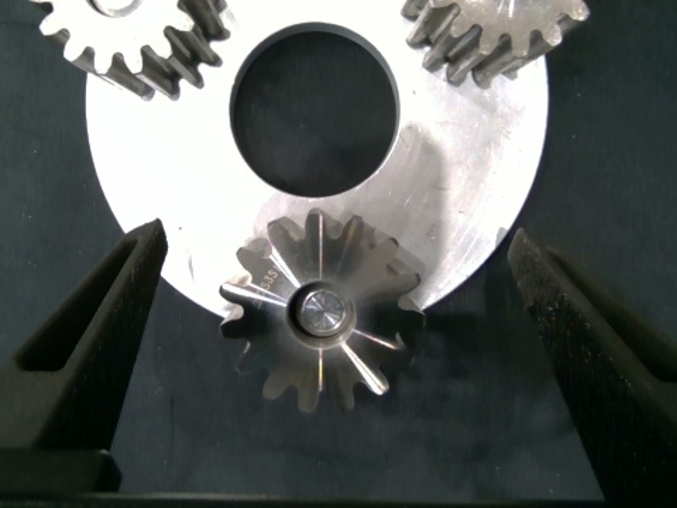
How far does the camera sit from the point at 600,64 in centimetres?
14.7

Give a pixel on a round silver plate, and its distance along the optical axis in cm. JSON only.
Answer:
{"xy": [470, 184], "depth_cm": 13.9}

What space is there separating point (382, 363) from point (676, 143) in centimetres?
12.1

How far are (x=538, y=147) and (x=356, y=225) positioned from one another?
0.224 ft

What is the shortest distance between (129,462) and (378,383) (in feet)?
0.340

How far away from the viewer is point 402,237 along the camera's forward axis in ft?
0.457

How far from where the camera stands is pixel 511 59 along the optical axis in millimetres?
115

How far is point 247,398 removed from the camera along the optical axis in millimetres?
153

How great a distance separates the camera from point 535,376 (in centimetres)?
15.9

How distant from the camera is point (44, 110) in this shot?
0.138 meters

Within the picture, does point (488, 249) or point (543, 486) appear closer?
point (488, 249)

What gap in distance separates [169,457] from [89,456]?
0.351ft

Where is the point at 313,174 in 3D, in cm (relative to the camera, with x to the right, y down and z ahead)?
(-0.8, -2.5, 14.4)

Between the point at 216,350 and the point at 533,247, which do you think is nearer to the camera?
the point at 533,247

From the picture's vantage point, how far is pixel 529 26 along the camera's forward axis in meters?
0.111

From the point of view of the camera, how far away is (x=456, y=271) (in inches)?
5.62

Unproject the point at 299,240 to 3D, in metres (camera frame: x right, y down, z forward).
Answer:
(-0.009, -0.003, 0.106)

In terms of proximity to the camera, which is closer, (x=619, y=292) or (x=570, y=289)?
(x=570, y=289)
